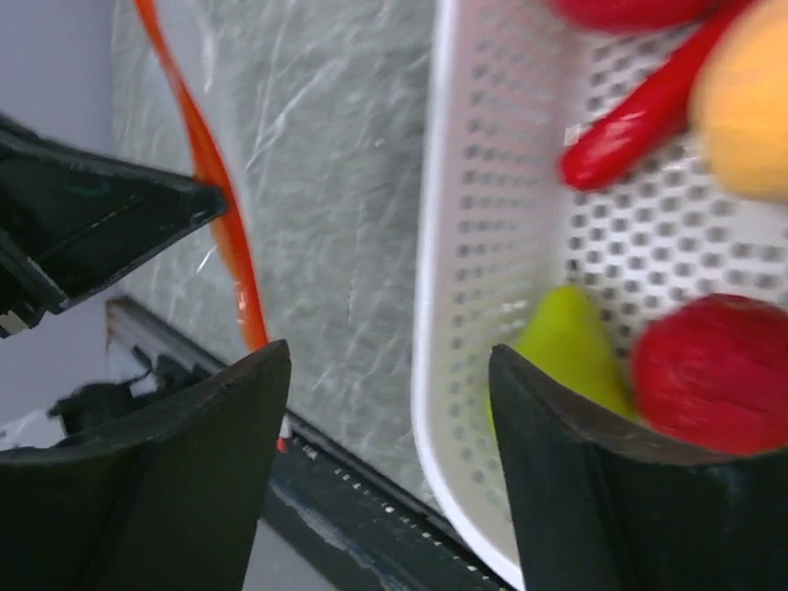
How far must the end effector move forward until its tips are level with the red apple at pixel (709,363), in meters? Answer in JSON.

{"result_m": 0.010}

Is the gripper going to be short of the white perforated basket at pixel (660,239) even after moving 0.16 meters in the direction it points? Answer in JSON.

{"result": false}

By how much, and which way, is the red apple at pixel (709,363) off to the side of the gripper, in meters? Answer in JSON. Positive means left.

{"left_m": -0.115}

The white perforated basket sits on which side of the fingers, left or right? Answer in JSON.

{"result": "right"}

